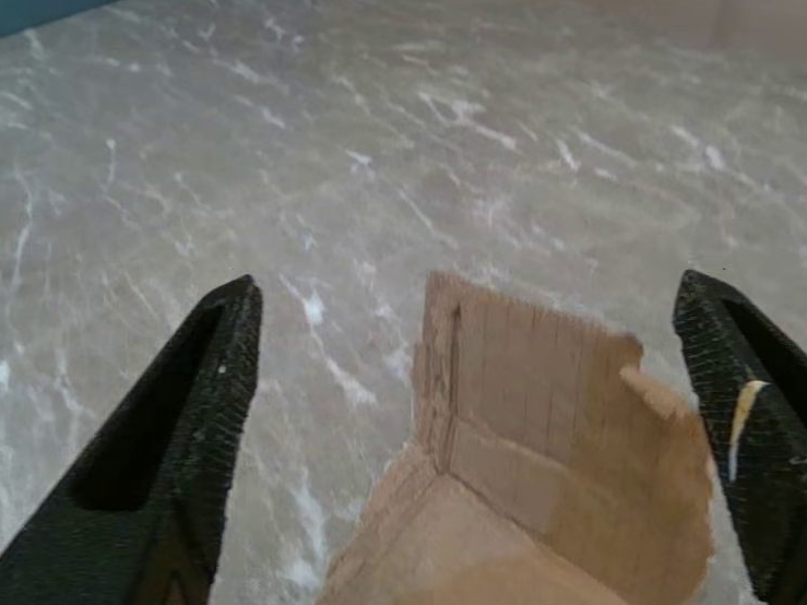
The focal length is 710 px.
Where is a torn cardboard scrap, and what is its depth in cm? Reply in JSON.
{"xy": [518, 573], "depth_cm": 16.8}
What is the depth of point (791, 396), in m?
0.092
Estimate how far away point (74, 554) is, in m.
0.068
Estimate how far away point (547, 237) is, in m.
0.269
